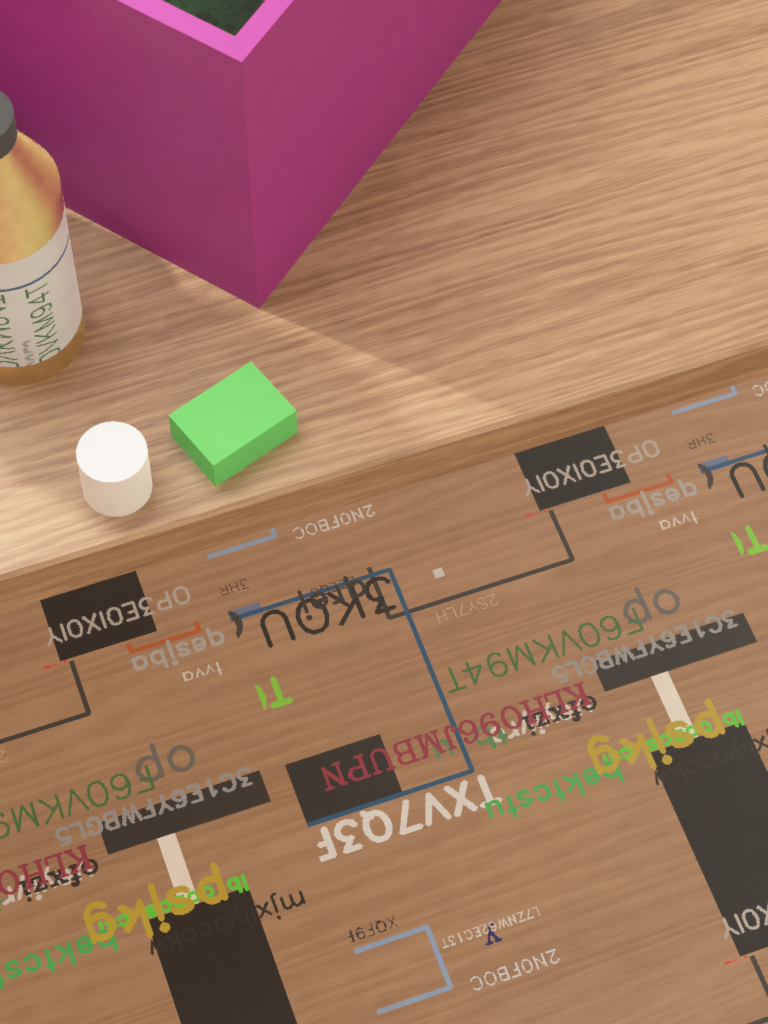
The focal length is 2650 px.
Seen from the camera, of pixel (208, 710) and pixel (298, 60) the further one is pixel (208, 710).
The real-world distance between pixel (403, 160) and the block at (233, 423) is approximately 0.172 m.
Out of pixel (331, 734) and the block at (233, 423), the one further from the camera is pixel (331, 734).
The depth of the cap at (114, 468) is 1.105 m.
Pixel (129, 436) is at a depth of 1.113 m.
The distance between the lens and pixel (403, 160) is 1.223 m.
